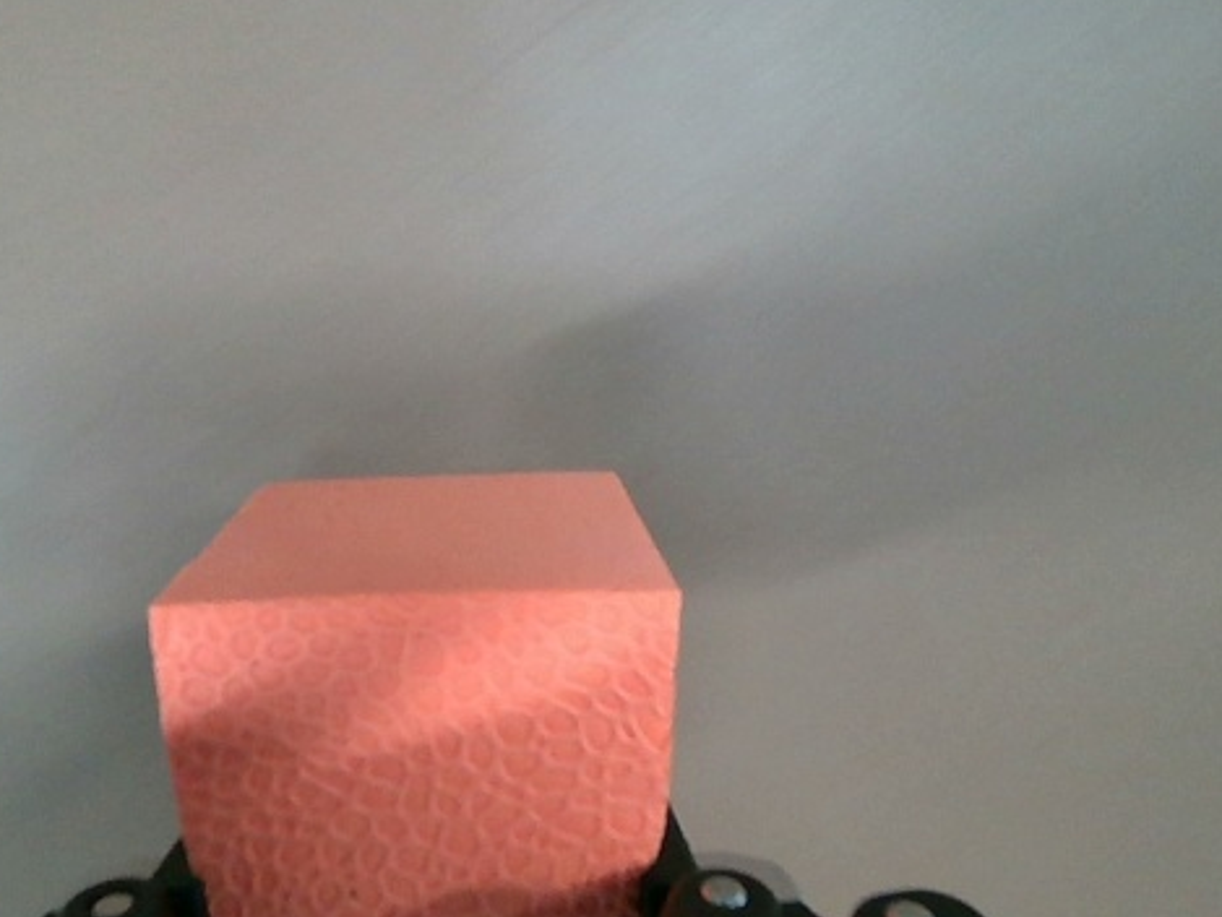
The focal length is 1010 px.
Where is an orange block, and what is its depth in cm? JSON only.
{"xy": [418, 670], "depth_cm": 11.1}
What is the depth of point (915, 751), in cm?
25.4
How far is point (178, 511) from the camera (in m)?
0.244
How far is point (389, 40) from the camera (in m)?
0.226
